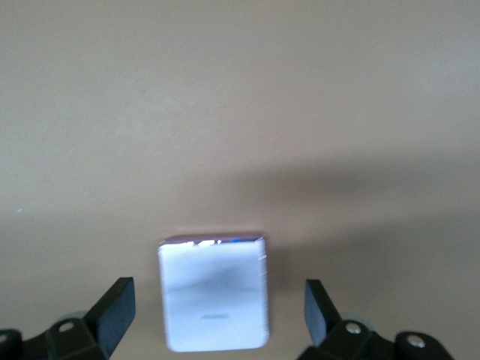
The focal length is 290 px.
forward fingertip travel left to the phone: 42 millimetres
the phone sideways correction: 10 millimetres to the left
